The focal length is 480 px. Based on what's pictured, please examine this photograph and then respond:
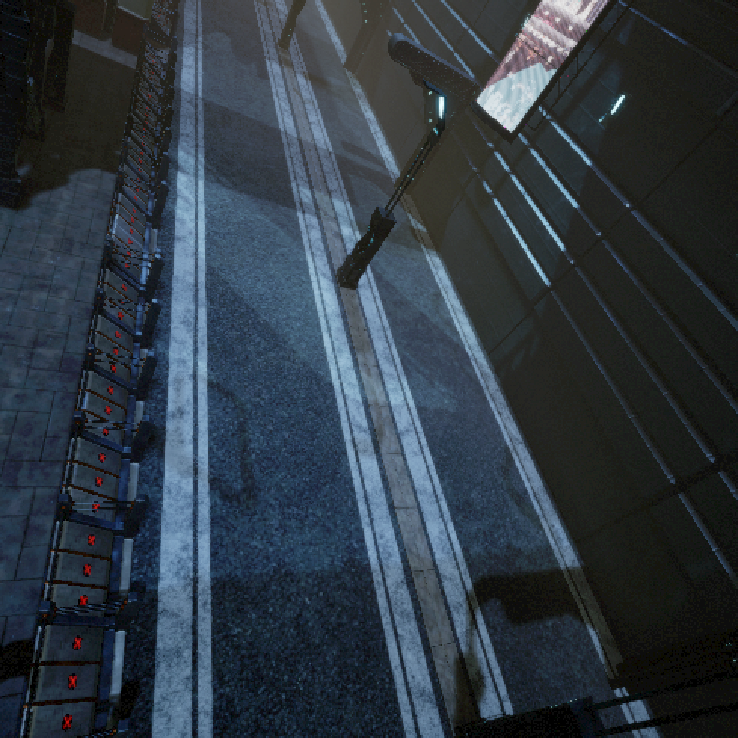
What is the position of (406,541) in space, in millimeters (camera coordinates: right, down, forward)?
(767, 3337, 9577)

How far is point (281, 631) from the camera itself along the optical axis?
7.56m

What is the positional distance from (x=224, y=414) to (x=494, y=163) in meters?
12.4

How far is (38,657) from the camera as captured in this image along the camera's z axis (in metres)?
5.23

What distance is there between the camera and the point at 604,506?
37.1ft

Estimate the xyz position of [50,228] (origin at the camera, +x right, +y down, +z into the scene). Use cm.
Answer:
(-646, -289, 1010)

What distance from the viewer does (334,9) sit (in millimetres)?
32437

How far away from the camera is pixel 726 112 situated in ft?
32.3

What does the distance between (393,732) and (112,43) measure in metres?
20.3

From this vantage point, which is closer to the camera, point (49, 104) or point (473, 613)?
point (473, 613)

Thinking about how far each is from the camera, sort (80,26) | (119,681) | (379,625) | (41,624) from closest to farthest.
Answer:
1. (41,624)
2. (119,681)
3. (379,625)
4. (80,26)

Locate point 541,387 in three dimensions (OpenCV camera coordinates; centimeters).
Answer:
(486, 48, 1335)

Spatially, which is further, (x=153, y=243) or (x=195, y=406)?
(x=153, y=243)

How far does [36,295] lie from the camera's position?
9.04m

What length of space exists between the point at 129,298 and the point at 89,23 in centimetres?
1191

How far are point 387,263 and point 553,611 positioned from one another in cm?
1081

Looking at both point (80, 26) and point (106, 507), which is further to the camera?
point (80, 26)

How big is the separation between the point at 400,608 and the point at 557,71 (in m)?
14.6

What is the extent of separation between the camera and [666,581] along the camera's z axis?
996 centimetres

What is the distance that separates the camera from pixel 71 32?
1117cm

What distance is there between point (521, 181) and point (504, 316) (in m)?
4.39

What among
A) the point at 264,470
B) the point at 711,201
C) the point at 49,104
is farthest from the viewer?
the point at 49,104

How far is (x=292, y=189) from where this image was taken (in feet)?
51.8
